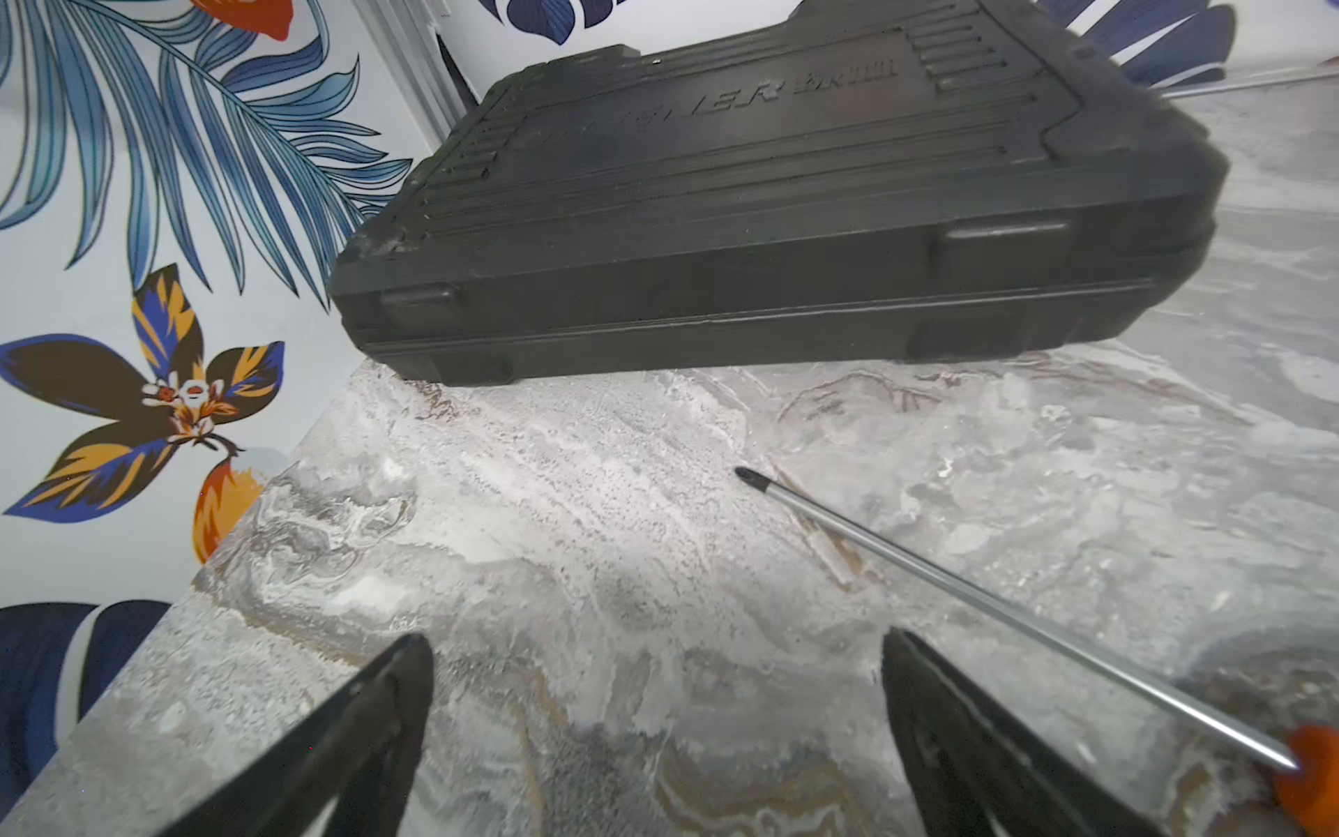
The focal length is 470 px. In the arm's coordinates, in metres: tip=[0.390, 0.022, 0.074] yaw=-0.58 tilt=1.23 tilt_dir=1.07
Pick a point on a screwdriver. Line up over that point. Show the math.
Screwdriver: at (942, 579)
Spot straight below the gripper: (707, 730)
Error right in the picture ≈ 0.081 m
Error up in the picture ≈ 0.035 m
Picture right, in the arm's axes = (cos(yaw), sin(yaw)) = (cos(-0.58), sin(-0.58)) = (0.836, -0.548)
Picture up, in the arm's axes = (-sin(yaw), cos(yaw)) = (0.548, 0.836)
Move = error right × picture right + error up × picture up = 0.081 × (0.836, -0.548) + 0.035 × (0.548, 0.836) = (0.087, -0.015) m
New position = tip + move = (0.390, 0.022) + (0.087, -0.015) = (0.477, 0.007) m
Length of the move = √(0.087² + (-0.015)²) = 0.088 m
Already lined up (within 0.02 m)? 0.088 ≥ 0.02, so no
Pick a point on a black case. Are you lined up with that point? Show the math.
Black case: at (762, 216)
Spot straight below the gripper: (707, 730)
Error right in the picture ≈ 0.042 m
Error up in the picture ≈ 0.139 m
Picture right, in the arm's axes = (cos(yaw), sin(yaw)) = (cos(-0.58), sin(-0.58)) = (0.836, -0.548)
Picture up, in the arm's axes = (-sin(yaw), cos(yaw)) = (0.548, 0.836)
Move = error right × picture right + error up × picture up = 0.042 × (0.836, -0.548) + 0.139 × (0.548, 0.836) = (0.111, 0.093) m
New position = tip + move = (0.390, 0.022) + (0.111, 0.093) = (0.501, 0.115) m
Length of the move = √(0.111² + 0.093²) = 0.145 m
Lined up (within 0.02 m)? 0.145 ≥ 0.02, so no
